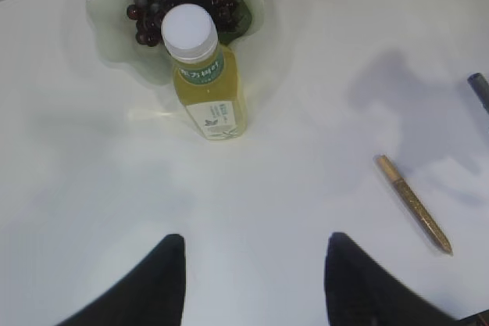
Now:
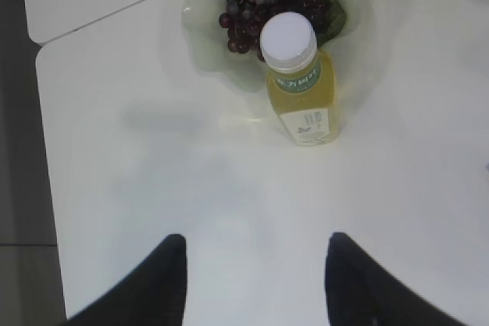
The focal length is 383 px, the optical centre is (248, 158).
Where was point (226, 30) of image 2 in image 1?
[134, 21]
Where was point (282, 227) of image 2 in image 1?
[192, 219]
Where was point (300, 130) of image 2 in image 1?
[207, 122]
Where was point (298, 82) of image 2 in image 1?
[201, 73]
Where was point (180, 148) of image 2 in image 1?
[85, 142]
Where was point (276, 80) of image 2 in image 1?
[181, 71]
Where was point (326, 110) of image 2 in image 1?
[230, 103]
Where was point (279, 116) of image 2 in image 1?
[185, 108]
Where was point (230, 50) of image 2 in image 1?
[139, 42]
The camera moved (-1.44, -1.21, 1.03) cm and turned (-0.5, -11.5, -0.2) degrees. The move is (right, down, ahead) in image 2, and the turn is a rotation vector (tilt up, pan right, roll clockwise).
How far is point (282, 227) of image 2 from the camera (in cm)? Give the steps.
Same point in image 1: (192, 219)
Lens distortion: small
Without the rotation = (192, 219) rotated by (0.5, 11.5, 0.2) degrees = (269, 215)
Parallax in x = 269 - 282 = -13 px
Pixels from centre = 269 - 248 = 21 px
Depth = (focal length * move right - pixels from centre * move ahead) / parallax = (383 * (-1.44) - 21 * 1.03) / (-13) = (-551.52 - 21.63) / (-13) = -573.15 / (-13) = 44.1 cm
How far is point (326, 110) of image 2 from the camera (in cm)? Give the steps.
Same point in image 1: (230, 103)
Lens distortion: small
Without the rotation = (230, 103) rotated by (0.5, 11.5, 0.2) degrees = (308, 99)
Parallax in x = 308 - 326 = -18 px
Pixels from centre = 308 - 248 = 60 px
Depth = (focal length * move right - pixels from centre * move ahead) / parallax = (383 * (-1.44) - 60 * 1.03) / (-18) = (-551.52 - 61.8) / (-18) = -613.32 / (-18) = 34.1 cm
